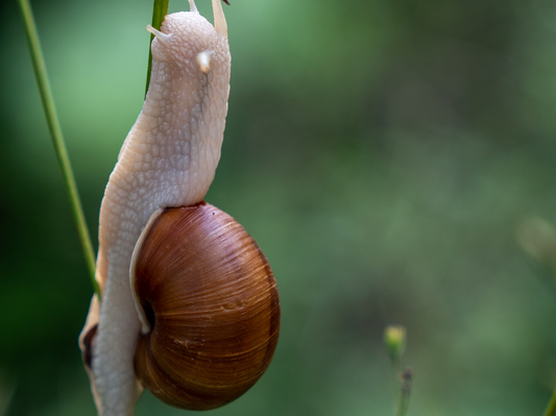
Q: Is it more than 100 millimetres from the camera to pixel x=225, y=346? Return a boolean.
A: True
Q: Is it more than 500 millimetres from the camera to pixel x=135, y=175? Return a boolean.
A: False
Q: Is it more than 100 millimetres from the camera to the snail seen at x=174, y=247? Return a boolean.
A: True
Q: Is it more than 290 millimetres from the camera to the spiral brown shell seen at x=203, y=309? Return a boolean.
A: False
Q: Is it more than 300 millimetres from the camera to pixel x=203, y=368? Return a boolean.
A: False
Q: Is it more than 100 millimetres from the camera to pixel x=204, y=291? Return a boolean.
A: True
